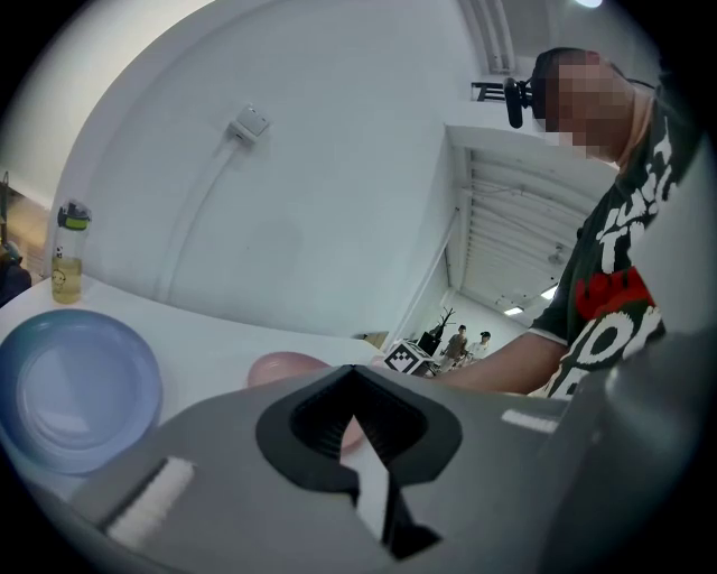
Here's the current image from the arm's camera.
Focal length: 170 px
Q1. For this photo, is point [428, 219] or point [416, 185] closer to the camera?
A1. point [416, 185]

Q2. For this photo, is point [216, 187] or point [493, 191] closer to the camera?
A2. point [216, 187]

Q3. For this photo, is point [458, 320] or point [497, 250] closer to the camera?
A3. point [497, 250]

Q4. Distance of point [224, 165] from the lens?
A4. ~30cm

